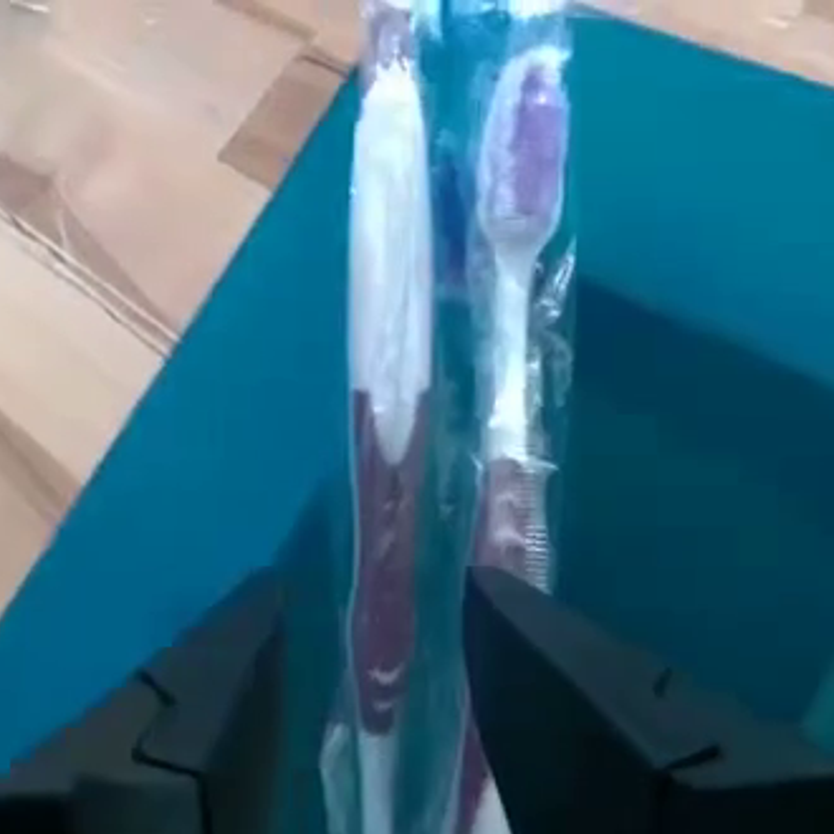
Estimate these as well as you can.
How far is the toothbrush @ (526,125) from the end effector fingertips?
about 69 millimeters

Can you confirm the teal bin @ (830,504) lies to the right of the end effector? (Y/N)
Y

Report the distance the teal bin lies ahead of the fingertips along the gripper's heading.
about 42 millimeters

